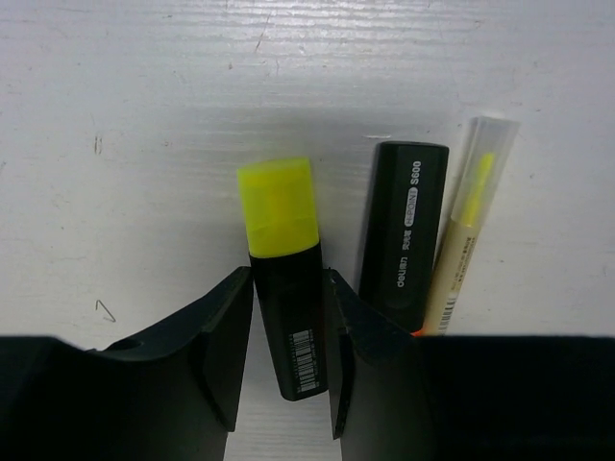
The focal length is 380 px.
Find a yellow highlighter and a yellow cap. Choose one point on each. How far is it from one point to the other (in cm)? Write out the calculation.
Yellow highlighter: at (494, 134), depth: about 13.4 cm
Yellow cap: at (276, 192), depth: about 12.8 cm
Gap in the image plane: about 8.1 cm
Depth gap = 13.4 - 12.8 = 0.6 cm
Distance = sqrt(gap in the image plane^2 + depth gap^2) = sqrt(8.1^2 + 0.6^2) = 8.1 cm
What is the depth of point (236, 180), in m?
0.143
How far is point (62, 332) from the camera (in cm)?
17.1
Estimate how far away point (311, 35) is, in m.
0.124
